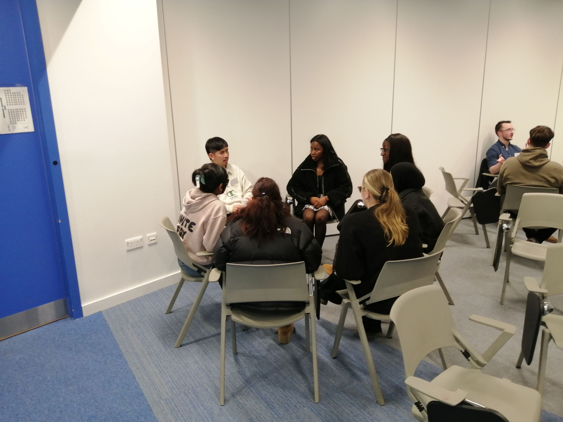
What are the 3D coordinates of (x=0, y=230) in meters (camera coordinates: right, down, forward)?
(-1.86, 0.13, 2.75)

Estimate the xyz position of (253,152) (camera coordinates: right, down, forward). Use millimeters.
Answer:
(-283, -599, 4266)

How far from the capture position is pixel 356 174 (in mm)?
4891

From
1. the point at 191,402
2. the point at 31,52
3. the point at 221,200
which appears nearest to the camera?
the point at 191,402

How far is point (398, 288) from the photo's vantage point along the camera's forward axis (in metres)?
2.22

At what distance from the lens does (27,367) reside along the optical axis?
2.56 metres

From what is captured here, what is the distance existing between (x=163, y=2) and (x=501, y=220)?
10.9 feet

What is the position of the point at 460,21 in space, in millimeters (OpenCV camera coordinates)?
(2163, -2292, 5051)

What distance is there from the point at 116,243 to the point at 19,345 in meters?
0.92

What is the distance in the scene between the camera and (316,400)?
221 cm

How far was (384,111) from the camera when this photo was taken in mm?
4914

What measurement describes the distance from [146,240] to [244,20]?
2245mm

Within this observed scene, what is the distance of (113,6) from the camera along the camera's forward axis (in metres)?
2.96

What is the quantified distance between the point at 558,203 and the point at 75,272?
3.78 m

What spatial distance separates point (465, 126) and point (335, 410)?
4.42 metres

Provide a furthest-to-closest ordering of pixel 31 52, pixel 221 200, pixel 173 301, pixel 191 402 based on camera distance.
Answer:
pixel 221 200 > pixel 173 301 > pixel 31 52 > pixel 191 402

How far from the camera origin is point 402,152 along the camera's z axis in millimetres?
3594

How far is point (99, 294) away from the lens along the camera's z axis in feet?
10.6

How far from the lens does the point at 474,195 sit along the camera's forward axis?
4.61 metres

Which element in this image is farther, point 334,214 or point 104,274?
point 334,214

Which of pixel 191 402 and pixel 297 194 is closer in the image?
pixel 191 402

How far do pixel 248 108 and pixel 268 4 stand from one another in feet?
3.31
